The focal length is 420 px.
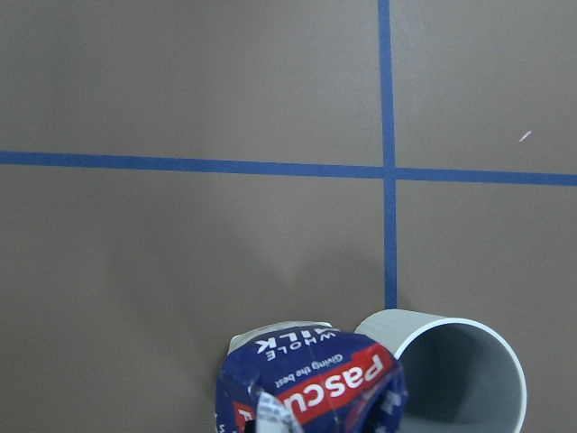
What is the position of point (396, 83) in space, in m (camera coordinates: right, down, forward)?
(0.088, -0.112, 0.346)

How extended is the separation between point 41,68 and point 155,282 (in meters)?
0.185

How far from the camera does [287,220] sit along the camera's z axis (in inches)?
12.72

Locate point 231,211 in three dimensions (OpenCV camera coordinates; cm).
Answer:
(-4.4, -0.6, 31.9)

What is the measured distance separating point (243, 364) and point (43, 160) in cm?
22.9

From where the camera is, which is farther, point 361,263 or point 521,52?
point 521,52

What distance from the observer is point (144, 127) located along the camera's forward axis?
0.320m

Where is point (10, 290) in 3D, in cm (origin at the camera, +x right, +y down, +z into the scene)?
(-19.8, 5.0, 29.6)

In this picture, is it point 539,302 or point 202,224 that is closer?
point 202,224

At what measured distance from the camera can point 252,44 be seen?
0.337 meters

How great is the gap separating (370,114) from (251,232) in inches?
5.37

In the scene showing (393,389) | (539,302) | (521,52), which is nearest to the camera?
(393,389)

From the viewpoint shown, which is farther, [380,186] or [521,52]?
[521,52]

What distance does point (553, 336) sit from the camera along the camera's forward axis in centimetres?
33.4

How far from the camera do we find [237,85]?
332 mm

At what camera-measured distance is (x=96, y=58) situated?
1.059ft

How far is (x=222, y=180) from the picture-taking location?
32.2 centimetres

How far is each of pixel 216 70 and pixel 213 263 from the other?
0.498 feet

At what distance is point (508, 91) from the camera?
35.6 cm

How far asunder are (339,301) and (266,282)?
0.189 ft

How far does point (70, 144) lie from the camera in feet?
1.027

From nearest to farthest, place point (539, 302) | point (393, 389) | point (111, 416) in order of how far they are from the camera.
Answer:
1. point (393, 389)
2. point (111, 416)
3. point (539, 302)

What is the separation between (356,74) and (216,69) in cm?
11.3
